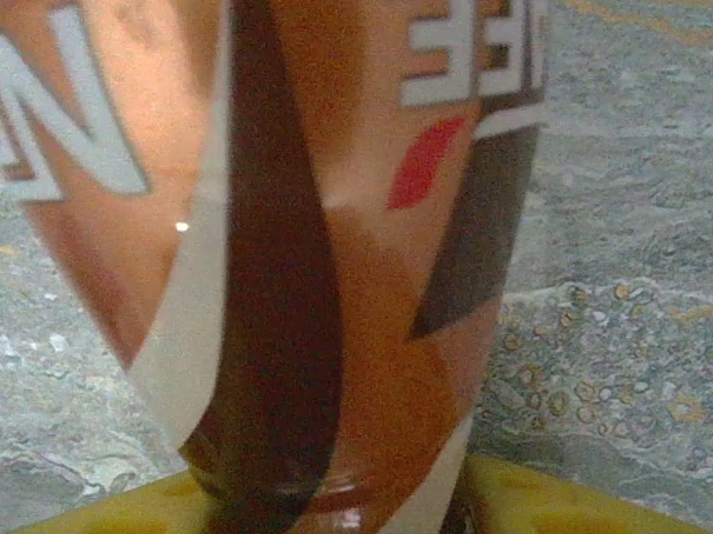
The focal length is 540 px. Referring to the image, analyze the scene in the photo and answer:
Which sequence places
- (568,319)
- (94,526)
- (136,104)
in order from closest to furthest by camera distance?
(136,104), (94,526), (568,319)

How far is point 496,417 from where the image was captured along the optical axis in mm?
94

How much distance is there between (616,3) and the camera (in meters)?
0.085

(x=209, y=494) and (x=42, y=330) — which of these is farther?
(x=42, y=330)

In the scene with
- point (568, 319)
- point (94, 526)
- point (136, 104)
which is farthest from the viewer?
point (568, 319)

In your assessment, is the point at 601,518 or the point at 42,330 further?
the point at 42,330

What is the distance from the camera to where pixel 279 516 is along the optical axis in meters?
0.062

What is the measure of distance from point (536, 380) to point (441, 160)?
0.059m

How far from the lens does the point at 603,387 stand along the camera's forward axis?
92 millimetres

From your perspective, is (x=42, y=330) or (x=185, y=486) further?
(x=42, y=330)

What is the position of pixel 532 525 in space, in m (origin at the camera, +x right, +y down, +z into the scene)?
(0.022, 0.033, 0.068)

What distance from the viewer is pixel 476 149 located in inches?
1.95

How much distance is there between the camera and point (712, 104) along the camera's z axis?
3.38 inches

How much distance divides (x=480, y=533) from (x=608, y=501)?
1.8cm

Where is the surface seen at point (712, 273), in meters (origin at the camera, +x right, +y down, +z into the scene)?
(0.058, 0.001, 0.089)

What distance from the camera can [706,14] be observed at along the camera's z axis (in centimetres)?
8.4

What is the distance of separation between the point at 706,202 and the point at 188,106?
0.273 ft

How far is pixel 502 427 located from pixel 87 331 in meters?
0.077

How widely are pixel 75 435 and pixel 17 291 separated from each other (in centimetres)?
2.9

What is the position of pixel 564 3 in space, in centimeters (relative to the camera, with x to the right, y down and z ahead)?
(3.3, -4.1, 8.6)

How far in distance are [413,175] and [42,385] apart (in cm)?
8.9

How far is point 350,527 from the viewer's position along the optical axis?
0.201 feet

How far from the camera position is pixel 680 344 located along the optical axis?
91 millimetres
